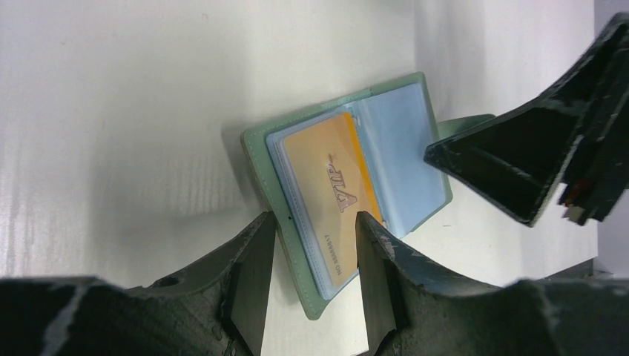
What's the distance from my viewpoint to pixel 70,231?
Somewhere near 11.7 centimetres.
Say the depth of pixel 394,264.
Approximately 8.5 centimetres.
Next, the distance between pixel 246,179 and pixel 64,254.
Around 7.7 centimetres, point to point.
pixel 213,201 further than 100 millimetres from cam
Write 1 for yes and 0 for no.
1
